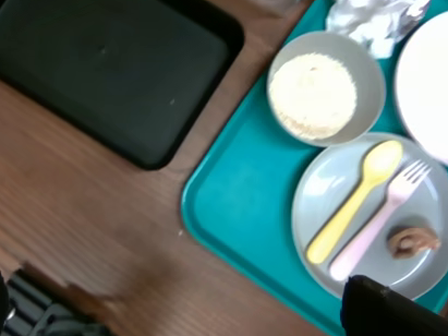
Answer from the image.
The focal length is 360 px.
Turning the picture 90 degrees clockwise into portrait, which half would hold the black tray at (110, 44), the bottom or top?
top

Suppose the planner mirrors the frame horizontally. Which side, right or left, holds the bowl at (325, 43)?
left

In a list sorted by decreasing x-coordinate, would an object exactly at the image centre come before or after the black tray at (110, 44)?
before

To tow the bowl at (325, 43) closer to the centre of the photo, which side of it should the rope be tied to, left or right?
left

